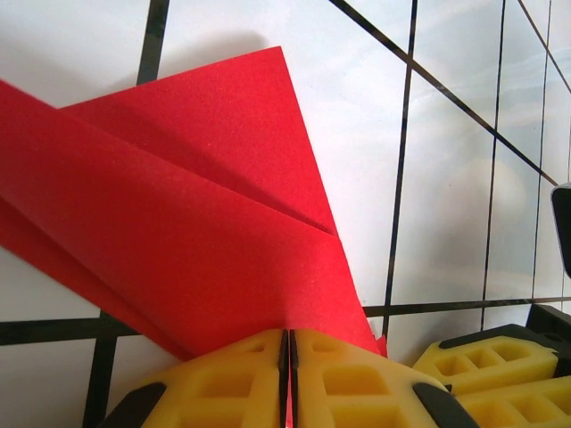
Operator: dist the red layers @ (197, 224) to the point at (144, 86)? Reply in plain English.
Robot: The red layers @ (197, 224) and the point at (144, 86) sit about 30 millimeters from each other.
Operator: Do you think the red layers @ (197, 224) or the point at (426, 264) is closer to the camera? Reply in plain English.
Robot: Between the red layers @ (197, 224) and the point at (426, 264), the one that comes first in depth is the red layers @ (197, 224).
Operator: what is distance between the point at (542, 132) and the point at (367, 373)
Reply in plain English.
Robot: The real-world distance between the point at (542, 132) and the point at (367, 373) is approximately 294 millimeters.
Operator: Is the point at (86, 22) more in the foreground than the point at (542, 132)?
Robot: yes
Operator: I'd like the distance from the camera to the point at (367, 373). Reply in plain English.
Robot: Along the camera's viewing axis, the point at (367, 373) is 70 millimeters out.
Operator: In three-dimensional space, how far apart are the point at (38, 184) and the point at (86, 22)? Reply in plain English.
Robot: distance from the point at (38, 184) to the point at (86, 22) is roughly 32 millimeters
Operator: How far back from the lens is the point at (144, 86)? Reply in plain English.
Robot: The point at (144, 86) sits 72 millimeters from the camera.
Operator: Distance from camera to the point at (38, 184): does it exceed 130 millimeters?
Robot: no
